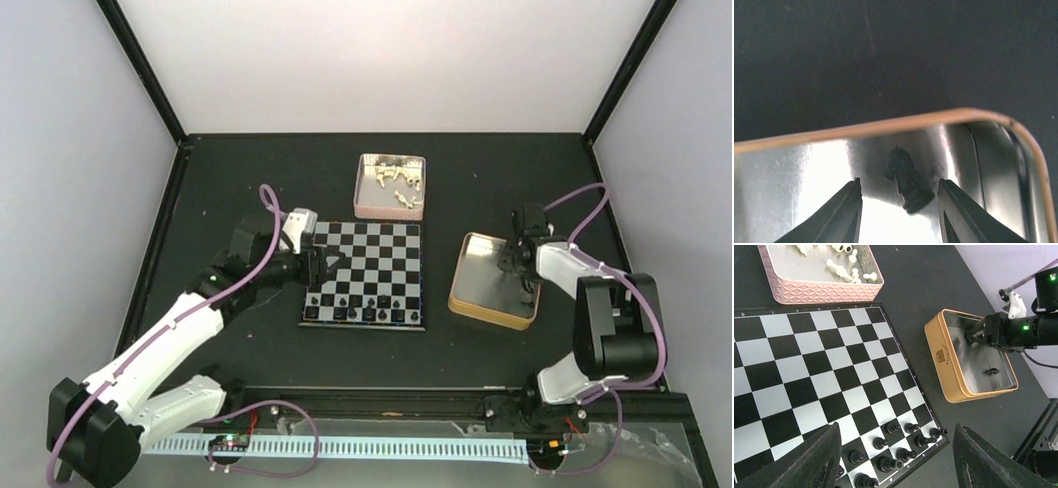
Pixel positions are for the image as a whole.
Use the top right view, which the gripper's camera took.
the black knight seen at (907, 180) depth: 10.7 cm
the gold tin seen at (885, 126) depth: 5.8 cm
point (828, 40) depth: 11.4 cm
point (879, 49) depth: 11.3 cm
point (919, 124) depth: 5.9 cm
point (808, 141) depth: 6.1 cm
